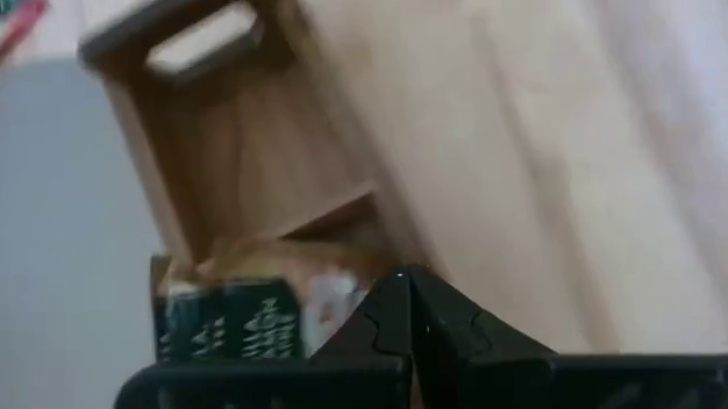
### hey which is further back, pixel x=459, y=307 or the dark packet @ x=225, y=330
the dark packet @ x=225, y=330

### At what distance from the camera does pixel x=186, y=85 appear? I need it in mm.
approximately 158 millimeters

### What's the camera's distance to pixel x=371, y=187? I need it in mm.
approximately 160 millimeters

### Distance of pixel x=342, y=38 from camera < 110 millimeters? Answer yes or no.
no

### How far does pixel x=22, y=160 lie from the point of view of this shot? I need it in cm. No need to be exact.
approximately 20 centimeters

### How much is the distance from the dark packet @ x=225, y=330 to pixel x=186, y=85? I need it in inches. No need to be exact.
approximately 4 inches

